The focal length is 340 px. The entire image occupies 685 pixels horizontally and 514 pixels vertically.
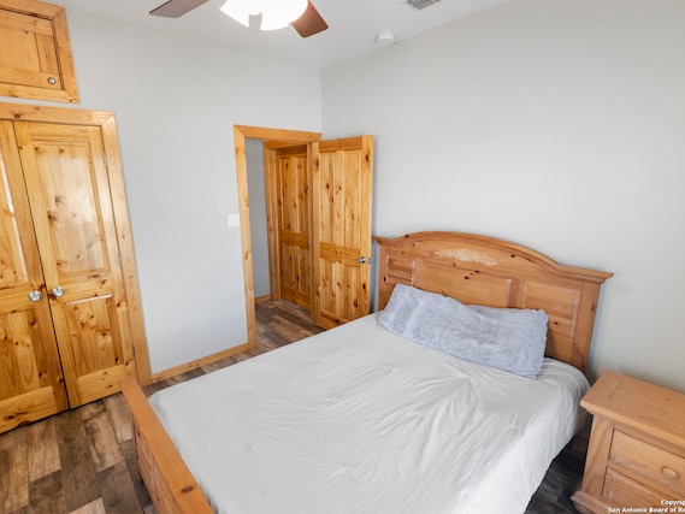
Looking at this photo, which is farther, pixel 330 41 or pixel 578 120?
pixel 330 41

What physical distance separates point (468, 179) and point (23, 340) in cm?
329

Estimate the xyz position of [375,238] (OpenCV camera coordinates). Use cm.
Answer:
(29, -16, 308)

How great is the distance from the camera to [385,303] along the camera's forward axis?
3.07m

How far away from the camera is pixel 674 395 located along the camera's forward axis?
1.70 meters

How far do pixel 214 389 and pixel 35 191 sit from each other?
1.77 m

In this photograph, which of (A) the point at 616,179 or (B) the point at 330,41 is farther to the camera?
(B) the point at 330,41

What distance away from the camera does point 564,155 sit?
6.82 feet

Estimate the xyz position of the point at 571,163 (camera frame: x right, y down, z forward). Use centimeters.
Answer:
(134, -55, 206)

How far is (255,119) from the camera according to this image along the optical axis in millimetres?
3067

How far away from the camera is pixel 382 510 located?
1141 mm

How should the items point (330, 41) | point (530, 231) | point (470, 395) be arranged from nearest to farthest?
point (470, 395) → point (530, 231) → point (330, 41)

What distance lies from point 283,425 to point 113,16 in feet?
9.17

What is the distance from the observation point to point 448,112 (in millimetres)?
2567

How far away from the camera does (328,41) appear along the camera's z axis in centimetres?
272

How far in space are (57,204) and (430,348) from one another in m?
2.70

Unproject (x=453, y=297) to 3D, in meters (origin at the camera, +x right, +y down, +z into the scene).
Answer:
(0.82, 0.30, 2.56)

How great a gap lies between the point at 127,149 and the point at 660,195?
3295 mm

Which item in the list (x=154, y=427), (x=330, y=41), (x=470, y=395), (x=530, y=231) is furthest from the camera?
(x=330, y=41)

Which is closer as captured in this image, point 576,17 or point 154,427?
point 154,427

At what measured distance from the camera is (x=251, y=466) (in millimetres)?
1306

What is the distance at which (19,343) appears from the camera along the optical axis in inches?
85.4

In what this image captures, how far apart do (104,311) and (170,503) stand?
5.90ft
